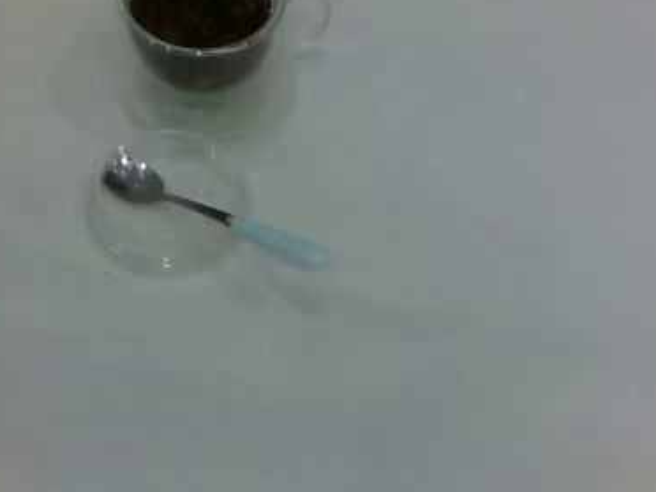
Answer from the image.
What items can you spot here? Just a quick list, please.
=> Glass cup with dark contents, clear round dish, spoon
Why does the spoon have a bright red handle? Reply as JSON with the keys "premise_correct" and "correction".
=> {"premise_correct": false, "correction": "The spoon's handle is pale blue, not bright red."}
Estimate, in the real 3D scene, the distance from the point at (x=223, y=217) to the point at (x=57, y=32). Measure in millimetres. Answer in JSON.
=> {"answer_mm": 161}
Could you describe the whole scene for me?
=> A spoon with a metal bowl and a pale blue handle rests across a clear round dish on a plain, pale surface. Above it, partly cut off by the top edge, is a clear glass cup holding something dark. The rest of the surface is mostly empty, with soft shadows and reflections.
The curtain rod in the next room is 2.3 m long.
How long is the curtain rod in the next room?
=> The curtain rod in the next room is 2.3 m long.
